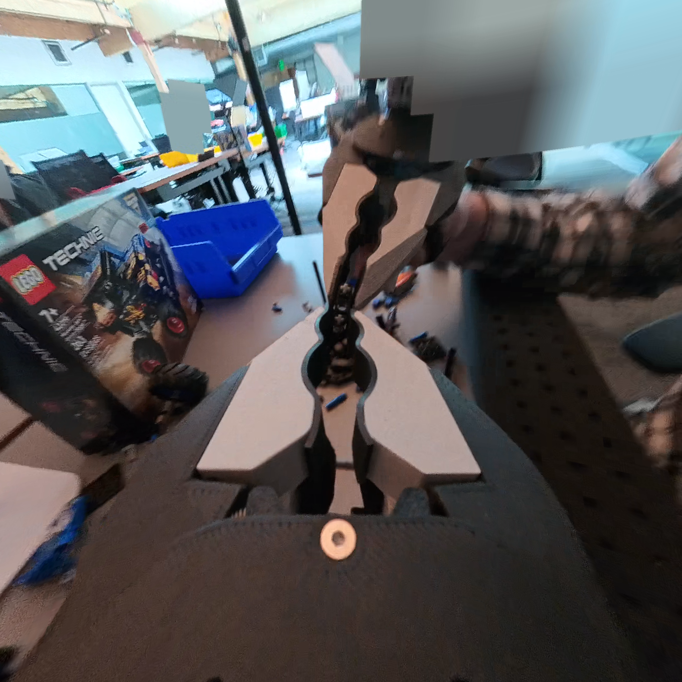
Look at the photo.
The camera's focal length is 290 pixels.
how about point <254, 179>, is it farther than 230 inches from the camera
no
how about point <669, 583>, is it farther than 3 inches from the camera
yes
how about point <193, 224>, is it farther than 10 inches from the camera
yes
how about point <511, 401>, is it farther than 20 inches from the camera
no
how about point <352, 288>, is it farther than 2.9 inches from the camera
yes
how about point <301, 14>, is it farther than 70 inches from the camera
yes
